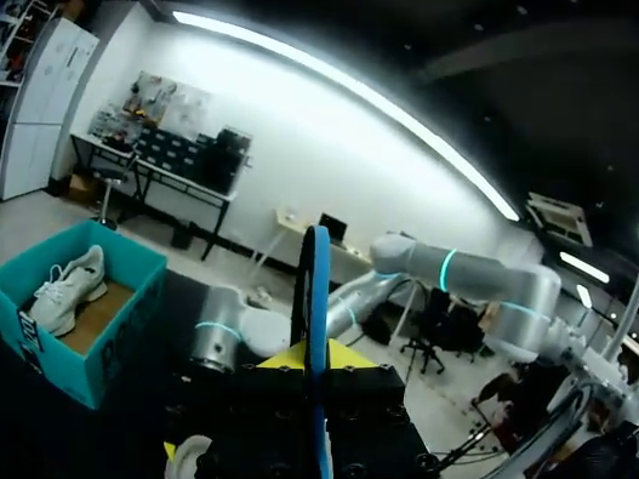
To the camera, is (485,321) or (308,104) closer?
(308,104)

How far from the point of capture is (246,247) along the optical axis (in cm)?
310.4

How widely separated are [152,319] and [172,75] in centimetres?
316.6

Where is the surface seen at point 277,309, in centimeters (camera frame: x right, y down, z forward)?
(-41.9, 69.3, 243.8)

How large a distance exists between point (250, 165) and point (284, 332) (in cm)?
267.5

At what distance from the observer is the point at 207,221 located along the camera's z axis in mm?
2949

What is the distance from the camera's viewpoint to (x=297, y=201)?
3058 millimetres

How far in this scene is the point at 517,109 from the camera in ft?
7.084

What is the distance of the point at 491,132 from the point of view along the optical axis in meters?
2.952

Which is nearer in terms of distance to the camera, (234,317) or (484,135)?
(234,317)

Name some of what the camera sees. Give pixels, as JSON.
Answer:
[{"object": "insole", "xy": [317, 312]}, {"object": "shoebox", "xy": [90, 329]}]

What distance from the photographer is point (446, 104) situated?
2789 mm

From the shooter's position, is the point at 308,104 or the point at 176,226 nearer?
the point at 176,226

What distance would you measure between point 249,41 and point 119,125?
191.4 centimetres

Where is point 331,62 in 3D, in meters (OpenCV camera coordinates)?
(0.128, -1.882, 2.251)

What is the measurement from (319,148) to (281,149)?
450 millimetres

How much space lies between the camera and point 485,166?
319.9 centimetres

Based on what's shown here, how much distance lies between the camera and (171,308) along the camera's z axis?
62.8cm
